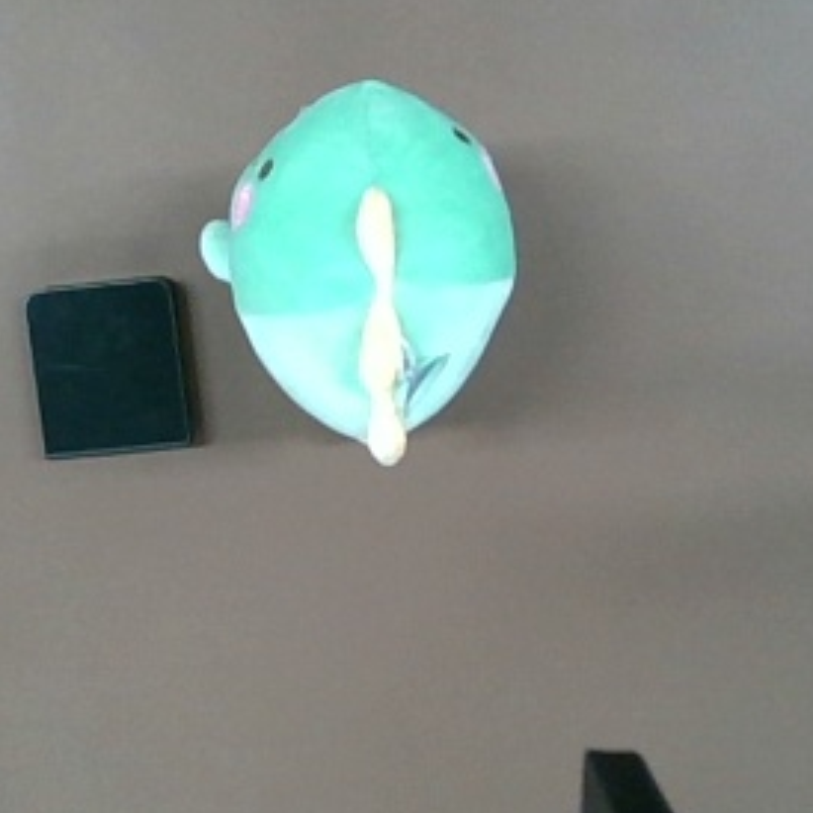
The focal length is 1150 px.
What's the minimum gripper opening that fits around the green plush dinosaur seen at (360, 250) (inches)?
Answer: Probably around 4.1in.
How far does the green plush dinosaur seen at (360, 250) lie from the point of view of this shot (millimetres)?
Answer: Close to 376mm.
